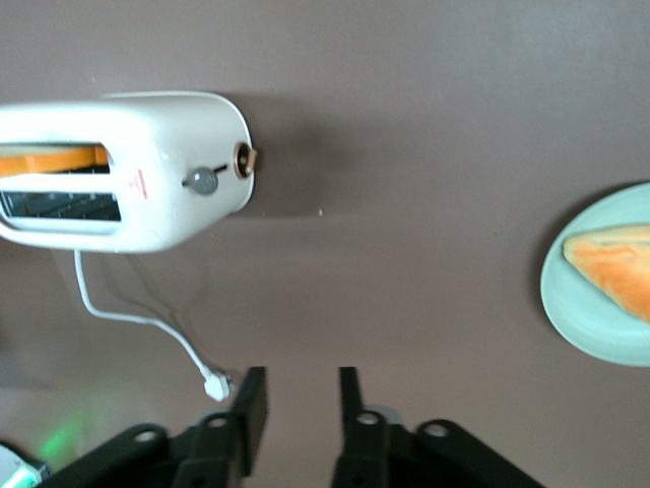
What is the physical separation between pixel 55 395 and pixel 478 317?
0.750 meters

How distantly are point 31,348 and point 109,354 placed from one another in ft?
0.541

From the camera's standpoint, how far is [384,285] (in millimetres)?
473

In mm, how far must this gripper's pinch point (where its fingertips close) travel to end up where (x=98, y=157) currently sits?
284

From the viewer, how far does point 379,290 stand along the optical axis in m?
0.478

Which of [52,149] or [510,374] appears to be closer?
[52,149]

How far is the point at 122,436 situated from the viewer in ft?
0.332

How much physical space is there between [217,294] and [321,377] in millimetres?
185

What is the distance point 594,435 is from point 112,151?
61.4 centimetres

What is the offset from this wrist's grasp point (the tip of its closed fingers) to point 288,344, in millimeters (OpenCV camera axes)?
(-46, 84, 385)

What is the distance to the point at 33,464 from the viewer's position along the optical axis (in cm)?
80.8

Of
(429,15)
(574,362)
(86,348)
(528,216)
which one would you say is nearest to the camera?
(429,15)

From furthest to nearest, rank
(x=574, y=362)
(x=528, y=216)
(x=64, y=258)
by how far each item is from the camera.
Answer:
(x=64, y=258) → (x=574, y=362) → (x=528, y=216)

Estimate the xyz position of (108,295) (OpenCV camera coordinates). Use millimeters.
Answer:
(-334, 76, 586)

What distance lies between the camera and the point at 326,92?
0.408 m

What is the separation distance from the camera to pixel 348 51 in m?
0.389

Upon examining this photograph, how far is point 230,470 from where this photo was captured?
0.093 meters

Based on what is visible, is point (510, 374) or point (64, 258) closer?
point (510, 374)

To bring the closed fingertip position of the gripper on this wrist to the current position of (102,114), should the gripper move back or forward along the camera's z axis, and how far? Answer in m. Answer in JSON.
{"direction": "forward", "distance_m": 0.144}

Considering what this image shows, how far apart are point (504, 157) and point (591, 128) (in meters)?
0.079

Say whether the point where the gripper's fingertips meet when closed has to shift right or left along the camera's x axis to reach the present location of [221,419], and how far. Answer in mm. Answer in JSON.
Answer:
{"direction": "left", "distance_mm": 21}

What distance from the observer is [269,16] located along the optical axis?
0.394 m

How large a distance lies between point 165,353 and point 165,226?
35.5cm

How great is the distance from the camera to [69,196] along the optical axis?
0.354 metres

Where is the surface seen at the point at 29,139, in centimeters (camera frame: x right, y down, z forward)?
(-24.8, -8.7, 32.1)

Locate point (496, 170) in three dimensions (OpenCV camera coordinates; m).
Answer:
(0.170, -0.076, 0.397)

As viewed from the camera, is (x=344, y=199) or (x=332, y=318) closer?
(x=344, y=199)
